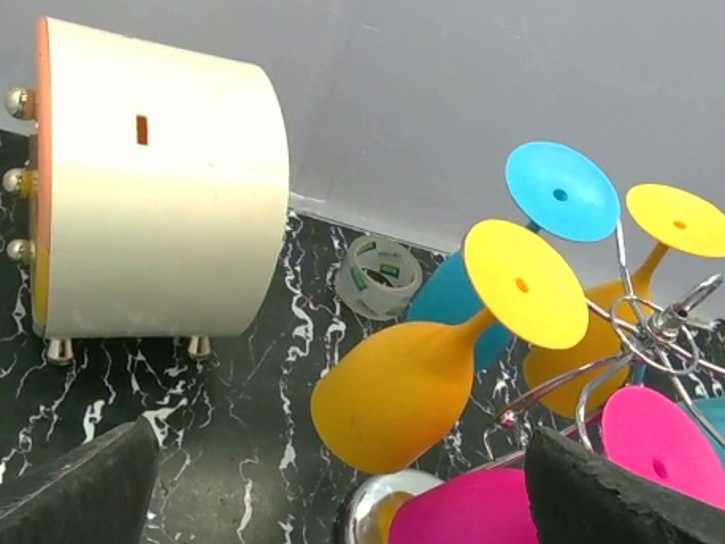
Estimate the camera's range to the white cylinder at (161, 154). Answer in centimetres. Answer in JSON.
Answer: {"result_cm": 41.8}
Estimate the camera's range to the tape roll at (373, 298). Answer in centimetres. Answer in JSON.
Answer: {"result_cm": 71.6}
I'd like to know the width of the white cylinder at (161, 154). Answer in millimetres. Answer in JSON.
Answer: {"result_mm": 169}
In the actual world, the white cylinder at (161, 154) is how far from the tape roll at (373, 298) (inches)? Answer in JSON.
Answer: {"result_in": 13.5}
